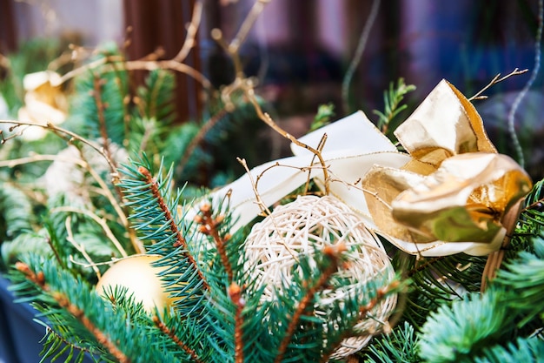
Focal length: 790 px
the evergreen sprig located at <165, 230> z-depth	19.7 inches
